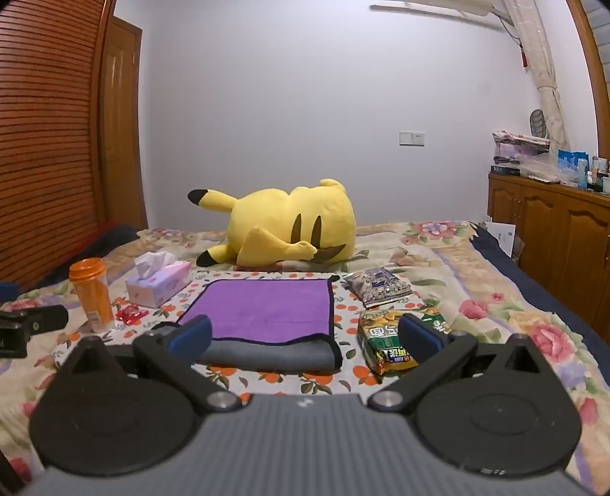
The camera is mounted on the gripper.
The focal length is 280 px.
does pixel 161,319 sit closer to the lens than pixel 168,57 does
[A] No
[B] Yes
[B] Yes
How far is the small red wrapper @ 130,314 from me, looking through this camera?
[A] 0.13 m
[B] 0.49 m
[C] 0.94 m
[D] 0.25 m
[B] 0.49 m
i need the depth for pixel 318,48
[A] 1.53 m
[B] 3.29 m
[C] 2.24 m
[D] 1.04 m
[A] 1.53 m
How far from the camera would you say pixel 228,152 is?
[A] 1.79 m
[B] 2.58 m
[A] 1.79 m
dist the small red wrapper @ 130,314 to pixel 279,376?
[A] 0.25 m
[B] 0.18 m
[C] 0.13 m
[D] 0.35 m
[D] 0.35 m
